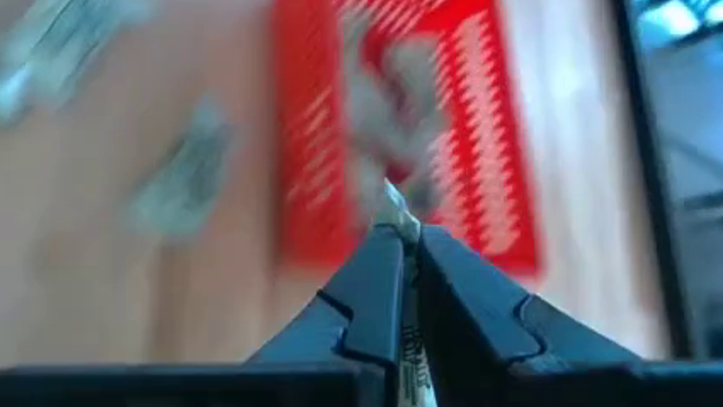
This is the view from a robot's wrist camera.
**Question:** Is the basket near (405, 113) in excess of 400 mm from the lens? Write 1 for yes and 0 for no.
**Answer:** 0

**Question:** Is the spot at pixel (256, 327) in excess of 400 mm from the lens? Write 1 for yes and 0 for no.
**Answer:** 0

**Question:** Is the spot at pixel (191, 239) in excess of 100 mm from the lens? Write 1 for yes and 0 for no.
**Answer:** 1

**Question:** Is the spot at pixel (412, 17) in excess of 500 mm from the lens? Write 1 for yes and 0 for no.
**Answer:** 0

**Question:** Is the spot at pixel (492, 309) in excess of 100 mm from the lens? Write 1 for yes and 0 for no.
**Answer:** 0

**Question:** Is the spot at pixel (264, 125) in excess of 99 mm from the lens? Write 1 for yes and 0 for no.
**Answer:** 1

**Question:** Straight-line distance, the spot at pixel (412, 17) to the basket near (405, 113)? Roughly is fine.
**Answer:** ~53 mm

